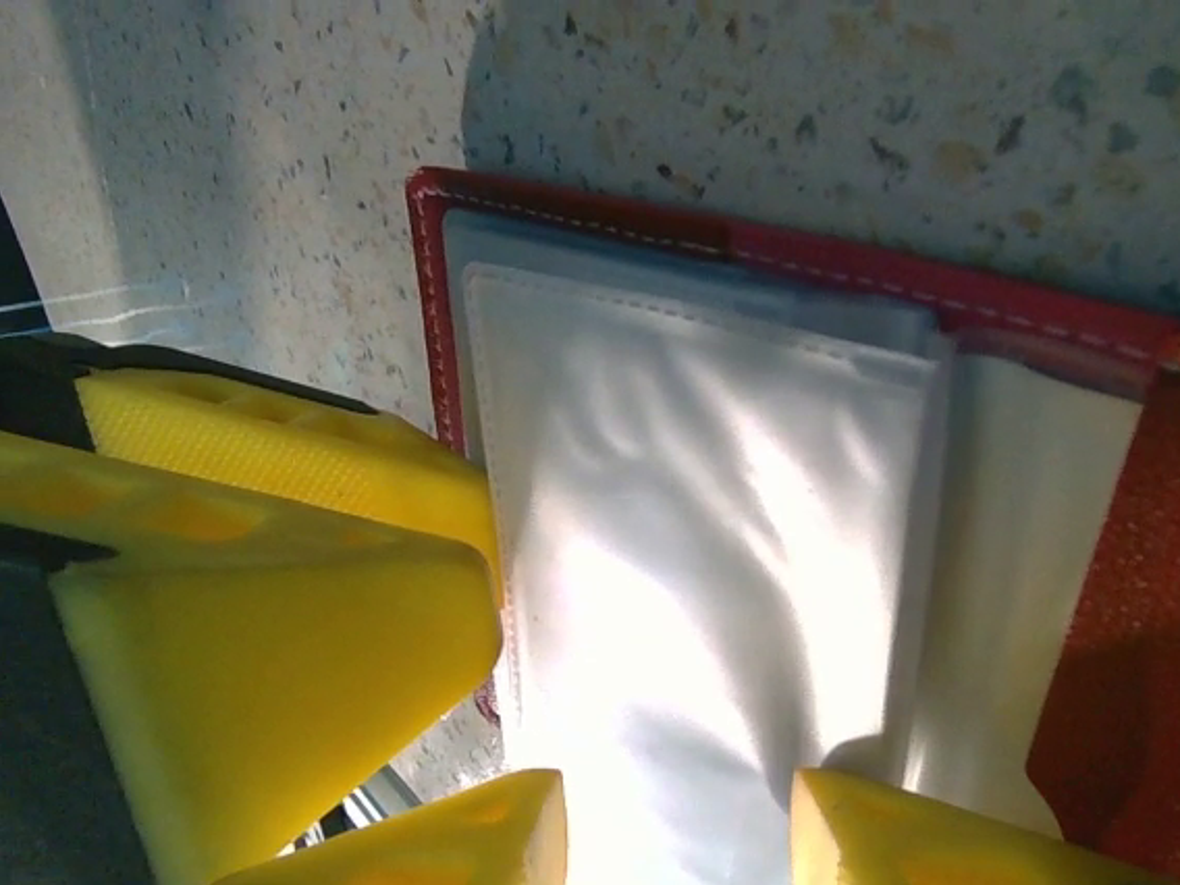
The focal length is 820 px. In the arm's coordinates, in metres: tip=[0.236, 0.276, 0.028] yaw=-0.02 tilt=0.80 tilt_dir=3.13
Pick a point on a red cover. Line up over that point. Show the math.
Red cover: pixel (1176, 759)
Going straight down, the gripper lands at: (737, 763)
Offset right in the image ≈ 0.042 m
Offset up in the image ≈ 0.025 m
Image right, in the arm's axes = (cos(yaw), sin(yaw)) = (cos(-0.02), sin(-0.02)) = (1.000, -0.020)
Image up, in the arm's axes = (-sin(yaw), cos(yaw)) = (0.020, 1.000)
Move = offset right × image right + offset up × image up = 0.042 × (1.000, -0.020) + 0.025 × (0.020, 1.000) = (0.043, 0.024) m
New position = tip + move = (0.236, 0.276) + (0.043, 0.024) = (0.279, 0.300) m
Length of the move = √(0.043² + 0.024²) = 0.049 m
Lined up already (within 0.02 m)? 0.049 ≥ 0.02, so no
